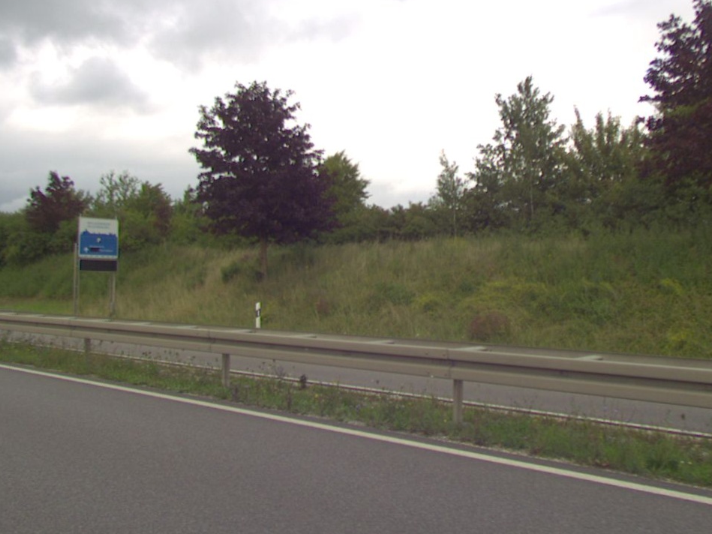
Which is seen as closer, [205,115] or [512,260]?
[512,260]

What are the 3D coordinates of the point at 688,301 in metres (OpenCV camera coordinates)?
(9.27, 0.91, 20.53)

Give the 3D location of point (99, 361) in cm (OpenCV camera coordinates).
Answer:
(-468, 168, 1390)

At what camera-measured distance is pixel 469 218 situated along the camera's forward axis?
1359 inches

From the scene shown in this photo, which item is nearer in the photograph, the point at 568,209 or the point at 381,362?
the point at 381,362

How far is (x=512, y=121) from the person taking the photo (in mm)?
34733

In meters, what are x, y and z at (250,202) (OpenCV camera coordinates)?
(-4.87, -2.95, 35.09)

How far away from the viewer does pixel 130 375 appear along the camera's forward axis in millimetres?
12380

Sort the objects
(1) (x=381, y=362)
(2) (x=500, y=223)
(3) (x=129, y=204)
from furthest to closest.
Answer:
(3) (x=129, y=204) > (2) (x=500, y=223) > (1) (x=381, y=362)

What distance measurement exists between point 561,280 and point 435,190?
40.5 feet

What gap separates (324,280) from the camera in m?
32.6

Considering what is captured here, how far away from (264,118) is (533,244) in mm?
14147

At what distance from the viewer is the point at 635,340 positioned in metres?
19.7

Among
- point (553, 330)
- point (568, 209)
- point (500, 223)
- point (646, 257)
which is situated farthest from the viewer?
point (500, 223)

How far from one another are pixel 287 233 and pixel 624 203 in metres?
15.0

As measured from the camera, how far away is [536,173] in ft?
107

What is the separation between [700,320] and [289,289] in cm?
1800

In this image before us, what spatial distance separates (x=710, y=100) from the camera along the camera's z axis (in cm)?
2190

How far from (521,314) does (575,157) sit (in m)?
11.2

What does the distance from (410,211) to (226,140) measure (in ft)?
32.3

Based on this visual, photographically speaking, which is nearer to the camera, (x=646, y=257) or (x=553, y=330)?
(x=553, y=330)

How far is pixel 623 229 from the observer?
28367 mm

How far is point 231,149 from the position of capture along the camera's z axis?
33.8 m
